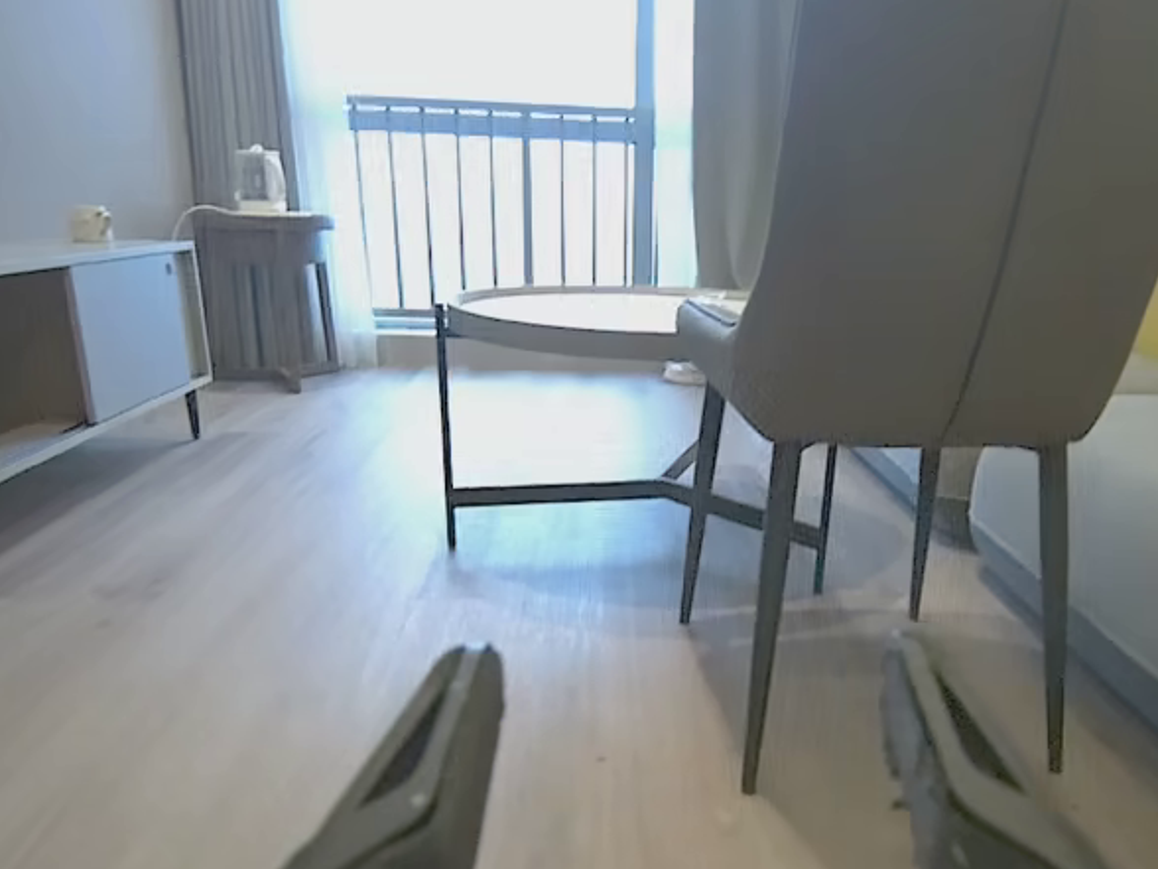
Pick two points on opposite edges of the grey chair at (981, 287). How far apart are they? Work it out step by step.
Actual size ≈ 39.3 cm
Opposite edges: (768, 239), (1137, 323)
Size in pixels = sqrt((1137 - 768)^2 + (323 - 239)^2) = 378 px
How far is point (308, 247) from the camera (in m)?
3.15
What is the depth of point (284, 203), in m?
3.21
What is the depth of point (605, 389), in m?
3.36
